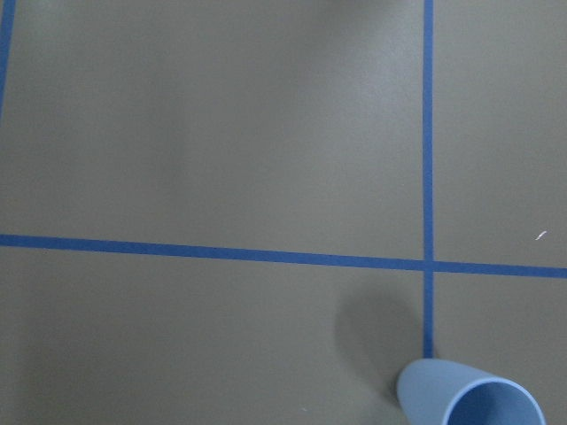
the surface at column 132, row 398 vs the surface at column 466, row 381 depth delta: 6.4 cm
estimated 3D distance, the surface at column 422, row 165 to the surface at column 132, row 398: 33.6 cm
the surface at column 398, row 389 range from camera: 36.7 cm
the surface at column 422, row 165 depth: 40.1 cm
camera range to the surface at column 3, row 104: 35.6 cm
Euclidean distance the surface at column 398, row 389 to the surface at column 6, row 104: 42.6 cm
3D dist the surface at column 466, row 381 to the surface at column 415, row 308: 10.7 cm
